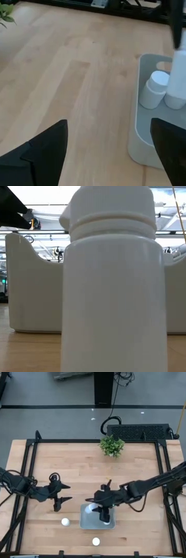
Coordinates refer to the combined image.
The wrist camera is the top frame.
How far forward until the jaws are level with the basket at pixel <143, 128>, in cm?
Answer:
17.0 centimetres.
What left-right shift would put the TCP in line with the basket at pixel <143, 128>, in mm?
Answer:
82 millimetres to the right.
